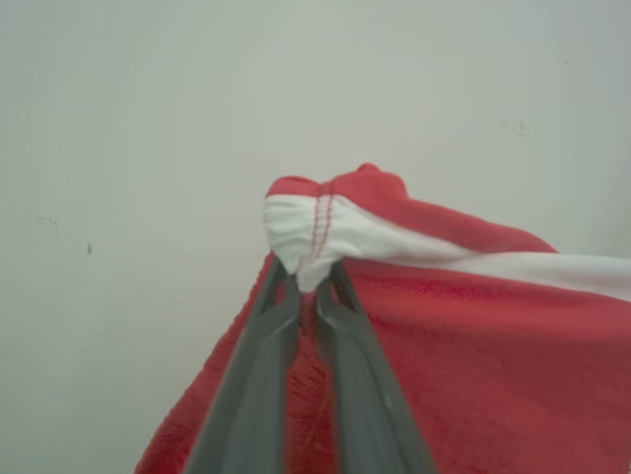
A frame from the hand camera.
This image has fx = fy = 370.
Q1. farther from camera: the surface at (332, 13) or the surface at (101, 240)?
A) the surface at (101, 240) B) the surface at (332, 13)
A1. B

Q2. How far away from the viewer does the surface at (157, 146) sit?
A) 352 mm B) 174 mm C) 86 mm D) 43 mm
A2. A

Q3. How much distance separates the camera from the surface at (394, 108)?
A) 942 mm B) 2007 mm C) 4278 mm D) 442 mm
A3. D

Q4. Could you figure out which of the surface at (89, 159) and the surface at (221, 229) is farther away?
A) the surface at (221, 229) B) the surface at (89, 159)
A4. A

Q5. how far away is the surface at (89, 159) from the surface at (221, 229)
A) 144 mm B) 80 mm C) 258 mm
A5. A

